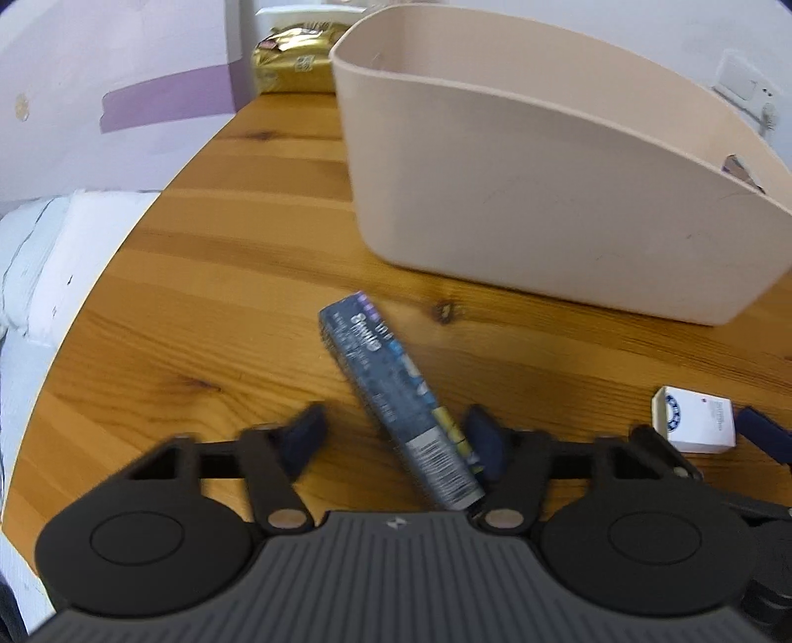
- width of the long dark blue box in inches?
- It measures about 1.0 in.
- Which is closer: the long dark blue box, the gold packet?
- the long dark blue box
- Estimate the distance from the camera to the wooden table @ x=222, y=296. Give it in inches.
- Around 7.9 in.
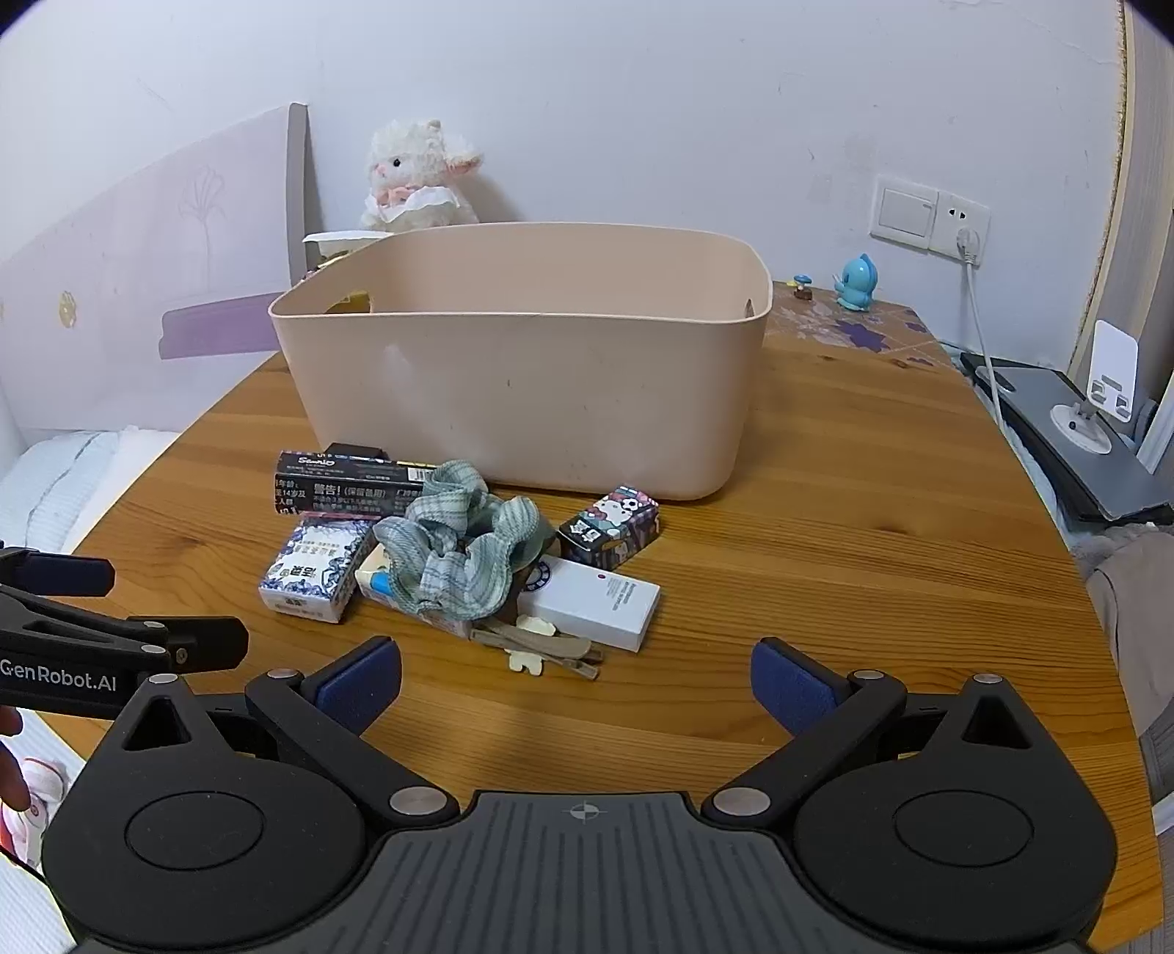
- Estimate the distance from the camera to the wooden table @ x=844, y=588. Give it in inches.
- Around 10.4 in.
